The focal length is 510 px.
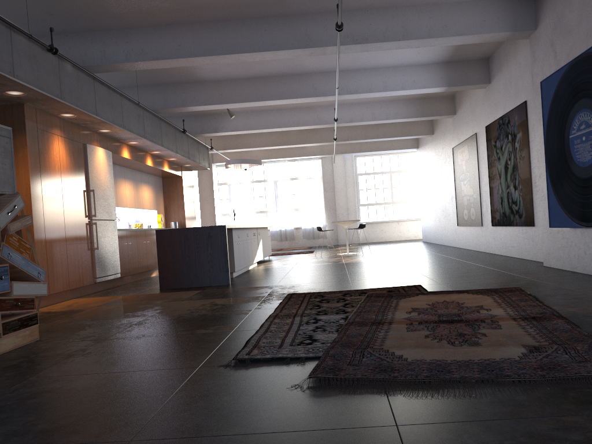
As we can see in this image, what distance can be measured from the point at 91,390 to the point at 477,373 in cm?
212

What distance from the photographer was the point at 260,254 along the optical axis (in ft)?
41.5

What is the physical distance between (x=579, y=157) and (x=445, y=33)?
105 inches

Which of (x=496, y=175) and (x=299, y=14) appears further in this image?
(x=496, y=175)

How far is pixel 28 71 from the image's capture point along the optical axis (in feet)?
19.7

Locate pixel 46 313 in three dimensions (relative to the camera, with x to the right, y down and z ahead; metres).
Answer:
(-3.32, 0.98, 6.26)

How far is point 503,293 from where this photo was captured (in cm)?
514

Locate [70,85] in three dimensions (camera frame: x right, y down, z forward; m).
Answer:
(-3.38, -2.02, 7.01)

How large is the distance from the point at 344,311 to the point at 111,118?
561 cm

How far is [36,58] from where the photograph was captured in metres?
6.20

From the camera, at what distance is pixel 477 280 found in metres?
6.54

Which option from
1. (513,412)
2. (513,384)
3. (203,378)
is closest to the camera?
(513,412)

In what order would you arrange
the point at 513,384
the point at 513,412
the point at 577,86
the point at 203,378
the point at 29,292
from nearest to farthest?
the point at 513,412, the point at 513,384, the point at 203,378, the point at 29,292, the point at 577,86

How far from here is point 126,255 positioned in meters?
9.73

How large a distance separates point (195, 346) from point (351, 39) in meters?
5.41

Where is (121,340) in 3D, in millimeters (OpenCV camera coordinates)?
(-1638, 892, 4266)

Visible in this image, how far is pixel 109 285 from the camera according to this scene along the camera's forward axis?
355 inches

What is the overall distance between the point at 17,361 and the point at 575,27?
690 cm

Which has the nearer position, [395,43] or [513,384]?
[513,384]

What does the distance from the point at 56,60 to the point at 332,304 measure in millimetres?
4845

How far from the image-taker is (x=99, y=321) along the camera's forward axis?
538 centimetres

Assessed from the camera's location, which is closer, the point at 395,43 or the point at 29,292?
the point at 29,292

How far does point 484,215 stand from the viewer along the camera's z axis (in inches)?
448
